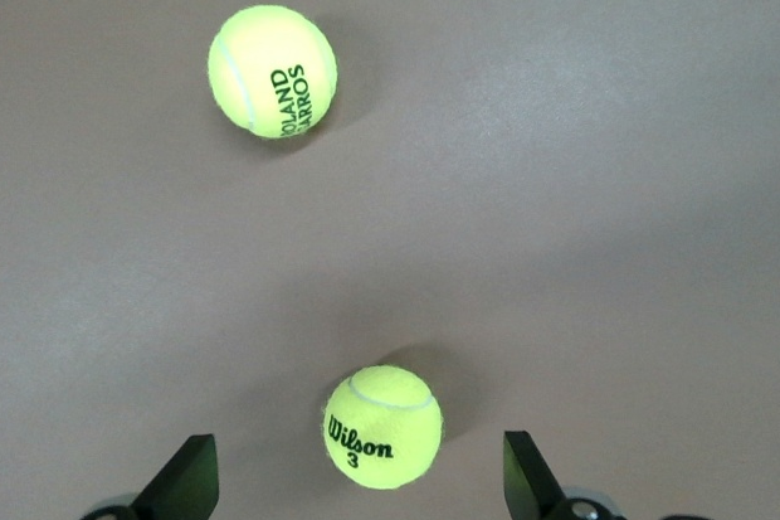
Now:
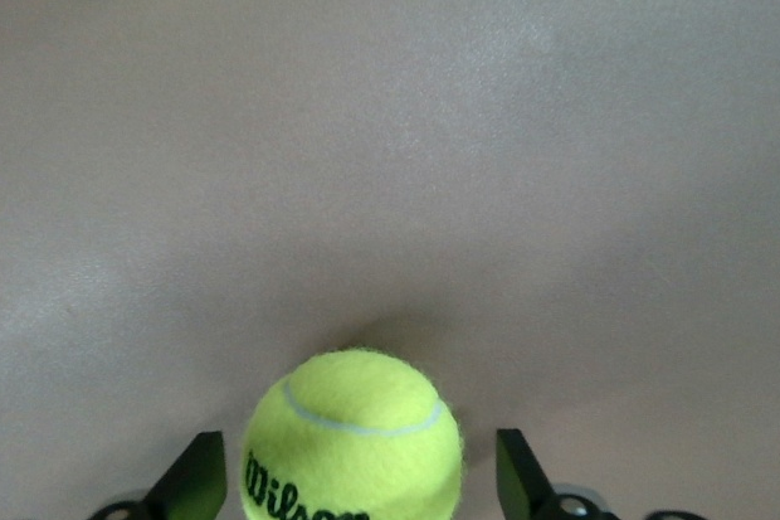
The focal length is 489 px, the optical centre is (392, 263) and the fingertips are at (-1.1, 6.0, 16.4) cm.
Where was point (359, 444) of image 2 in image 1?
[387, 412]
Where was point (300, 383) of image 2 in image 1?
[358, 380]
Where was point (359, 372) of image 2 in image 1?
[389, 377]
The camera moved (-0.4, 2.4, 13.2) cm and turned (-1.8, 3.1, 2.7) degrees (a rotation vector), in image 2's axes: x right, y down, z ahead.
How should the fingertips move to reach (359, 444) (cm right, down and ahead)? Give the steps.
Same point in image 1: (387, 412)
Lens distortion: small
Corrected for the turn = (387, 412) rotated by (1.8, -3.1, -2.7) degrees = (367, 396)
Shift in y = 396 - 444 = -48 px
Pixels from centre = 396 - 263 = 133 px
Depth = (focal length * move down - pixels from centre * move ahead) / shift = (489 * 2.4 - 133 * 13.2) / (-48) = (1173.6 - 1755.6) / (-48) = -582 / (-48) = 12.1 cm
Right of the camera = (x - centre x) * depth / focal length = (359 - 392) * 12.1 / 489 = -0.8 cm
Down from the camera = (y - centre y) * depth / focal length = (444 - 263) * 12.1 / 489 = 4.5 cm
From the fingertips = (right, down, depth) - fingertips = (-0.8, 4.5, 12.1) - (-1.1, 6.0, 16.4) = (0.3, -1.5, -4.3) cm
Between the fingers? no
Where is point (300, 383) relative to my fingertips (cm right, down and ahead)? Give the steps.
Same point in image 1: (358, 380)
Lens distortion: small
Corrected for the turn = (358, 380) rotated by (1.8, -3.1, -2.7) degrees = (337, 366)
Shift in x = 337 - 300 = 37 px
Pixels from centre = 337 - 392 = -55 px
Depth = (focal length * move right - pixels from centre * move ahead) / shift = (489 * (-0.4) - (-55) * 13.2) / 37 = (-195.6 - (-726)) / 37 = 530.4 / 37 = 14.3 cm
Right of the camera = (x - centre x) * depth / focal length = (300 - 392) * 14.3 / 489 = -2.7 cm
Down from the camera = (y - centre y) * depth / focal length = (383 - 263) * 14.3 / 489 = 3.5 cm
From the fingertips = (right, down, depth) - fingertips = (-2.7, 3.5, 14.3) - (-1.1, 6.0, 16.4) = (-1.6, -2.5, -2.1) cm
Between the fingers? no
